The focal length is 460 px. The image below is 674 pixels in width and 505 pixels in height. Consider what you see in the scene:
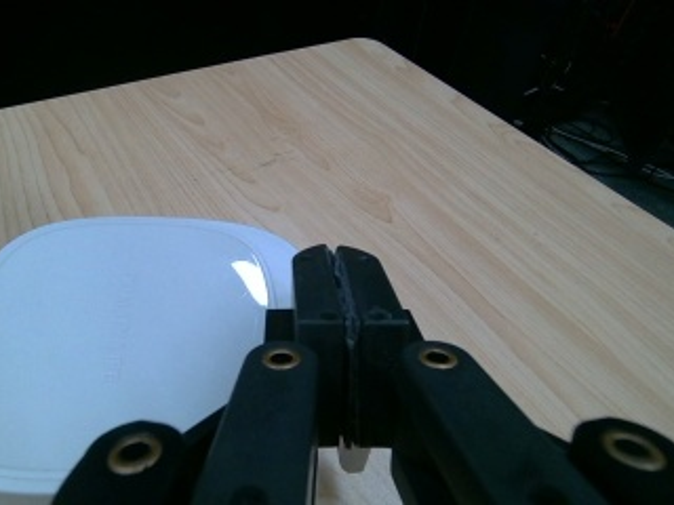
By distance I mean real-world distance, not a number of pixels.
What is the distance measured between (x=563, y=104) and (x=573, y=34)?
274 mm

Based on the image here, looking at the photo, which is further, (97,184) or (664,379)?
(97,184)

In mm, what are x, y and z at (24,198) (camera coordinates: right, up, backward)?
(-204, 35, -279)

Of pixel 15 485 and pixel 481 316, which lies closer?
pixel 15 485

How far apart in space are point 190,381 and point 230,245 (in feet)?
0.154

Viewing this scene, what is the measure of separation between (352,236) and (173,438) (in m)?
0.251

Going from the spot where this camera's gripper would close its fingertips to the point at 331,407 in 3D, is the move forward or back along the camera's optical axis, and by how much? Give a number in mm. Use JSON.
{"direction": "back", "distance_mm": 33}

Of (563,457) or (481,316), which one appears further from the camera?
(481,316)

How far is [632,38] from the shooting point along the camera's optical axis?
1685 mm

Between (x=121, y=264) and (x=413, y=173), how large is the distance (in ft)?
0.897

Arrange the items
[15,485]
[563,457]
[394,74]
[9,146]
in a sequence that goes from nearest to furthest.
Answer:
[563,457] < [15,485] < [9,146] < [394,74]

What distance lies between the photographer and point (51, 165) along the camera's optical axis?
30.3 cm

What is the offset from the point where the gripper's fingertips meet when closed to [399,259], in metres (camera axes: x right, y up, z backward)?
(0.040, 0.002, -0.182)

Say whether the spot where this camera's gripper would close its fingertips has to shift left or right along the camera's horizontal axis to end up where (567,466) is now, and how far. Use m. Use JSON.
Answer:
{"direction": "right", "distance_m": 0.027}

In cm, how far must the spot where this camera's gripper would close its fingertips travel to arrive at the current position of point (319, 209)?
20.6

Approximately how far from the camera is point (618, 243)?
33.6 centimetres

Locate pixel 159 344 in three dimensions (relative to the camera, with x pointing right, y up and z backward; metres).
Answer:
(-0.043, -0.022, -0.107)

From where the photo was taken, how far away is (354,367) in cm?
7.9

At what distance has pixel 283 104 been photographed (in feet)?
1.311

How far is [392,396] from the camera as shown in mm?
79

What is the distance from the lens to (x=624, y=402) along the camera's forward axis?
249 millimetres

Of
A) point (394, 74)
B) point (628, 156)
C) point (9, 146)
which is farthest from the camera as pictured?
point (628, 156)

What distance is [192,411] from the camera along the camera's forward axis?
8.0cm

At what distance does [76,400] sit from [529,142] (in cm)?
41.1

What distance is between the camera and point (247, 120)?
1.225 feet

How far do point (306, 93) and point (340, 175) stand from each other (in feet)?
0.393

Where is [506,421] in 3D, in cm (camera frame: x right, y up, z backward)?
(2.1, -2.1, -5.9)
